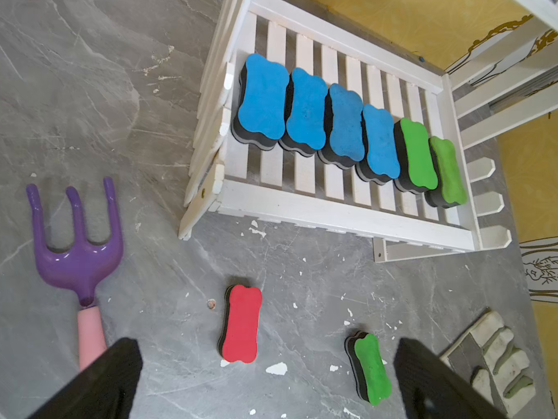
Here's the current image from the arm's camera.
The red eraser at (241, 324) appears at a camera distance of 291 mm.
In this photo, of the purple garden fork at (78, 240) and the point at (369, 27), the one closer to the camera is the purple garden fork at (78, 240).
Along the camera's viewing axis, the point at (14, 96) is 263 mm out.
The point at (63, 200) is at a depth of 263 mm.
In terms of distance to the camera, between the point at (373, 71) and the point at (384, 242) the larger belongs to the point at (384, 242).
